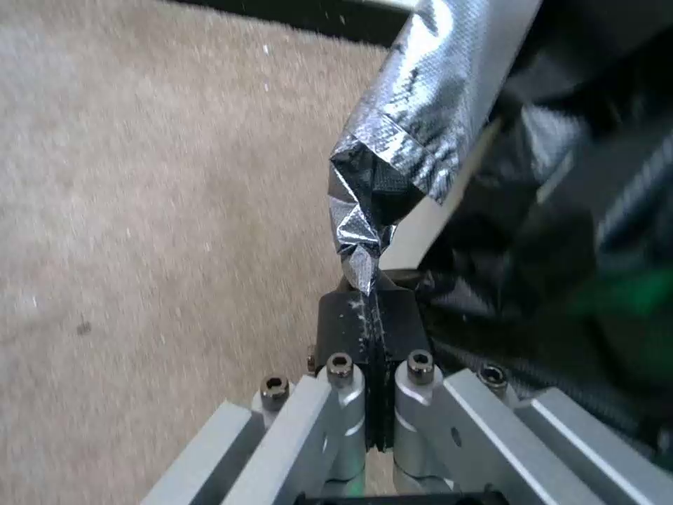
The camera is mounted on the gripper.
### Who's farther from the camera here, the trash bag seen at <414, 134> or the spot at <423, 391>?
The trash bag seen at <414, 134>.

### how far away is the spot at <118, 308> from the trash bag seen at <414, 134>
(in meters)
0.328 m.

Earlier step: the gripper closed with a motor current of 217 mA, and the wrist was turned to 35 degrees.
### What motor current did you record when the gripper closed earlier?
The motor current recorded when the gripper closed was 217 mA.

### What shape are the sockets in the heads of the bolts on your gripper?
The sockets in the bolt heads are hexagonal.

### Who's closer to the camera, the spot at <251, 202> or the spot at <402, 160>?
The spot at <402, 160>.

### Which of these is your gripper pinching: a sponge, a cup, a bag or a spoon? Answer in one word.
Bag

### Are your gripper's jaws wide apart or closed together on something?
Closed together on something

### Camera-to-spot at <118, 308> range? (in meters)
0.335 m.

